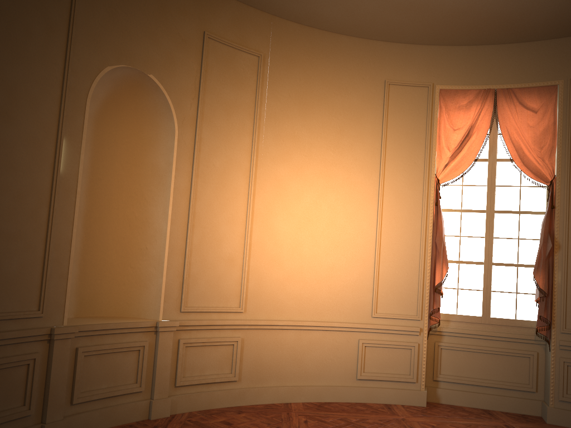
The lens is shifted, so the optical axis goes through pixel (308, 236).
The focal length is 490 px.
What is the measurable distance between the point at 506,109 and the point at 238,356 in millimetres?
4118

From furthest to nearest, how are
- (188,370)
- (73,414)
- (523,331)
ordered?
(523,331), (188,370), (73,414)

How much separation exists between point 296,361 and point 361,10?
3874 mm

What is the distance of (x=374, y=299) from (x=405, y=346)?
65 cm

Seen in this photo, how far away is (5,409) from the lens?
11.3 ft

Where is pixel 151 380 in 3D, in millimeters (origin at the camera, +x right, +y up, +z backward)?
(-1451, -1333, -4571)

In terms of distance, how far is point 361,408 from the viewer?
5.38 m

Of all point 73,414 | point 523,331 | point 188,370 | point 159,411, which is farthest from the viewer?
point 523,331

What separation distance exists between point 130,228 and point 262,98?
199 centimetres

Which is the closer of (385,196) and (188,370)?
(188,370)

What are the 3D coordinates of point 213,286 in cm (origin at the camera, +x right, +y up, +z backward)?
(-97, -51, -503)

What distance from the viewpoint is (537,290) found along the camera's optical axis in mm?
5448

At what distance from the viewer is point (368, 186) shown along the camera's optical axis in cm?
581

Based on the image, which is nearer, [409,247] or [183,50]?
[183,50]

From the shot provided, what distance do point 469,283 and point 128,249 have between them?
384 cm

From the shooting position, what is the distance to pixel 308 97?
5671mm

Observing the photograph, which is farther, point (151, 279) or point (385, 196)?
point (385, 196)

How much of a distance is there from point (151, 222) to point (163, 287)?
648 millimetres

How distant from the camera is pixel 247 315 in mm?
5250

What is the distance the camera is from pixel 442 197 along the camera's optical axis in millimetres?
6048

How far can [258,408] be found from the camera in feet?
16.7

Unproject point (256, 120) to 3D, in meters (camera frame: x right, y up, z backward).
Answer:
(-0.56, 1.26, -5.35)

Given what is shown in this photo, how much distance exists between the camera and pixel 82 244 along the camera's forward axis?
14.7ft
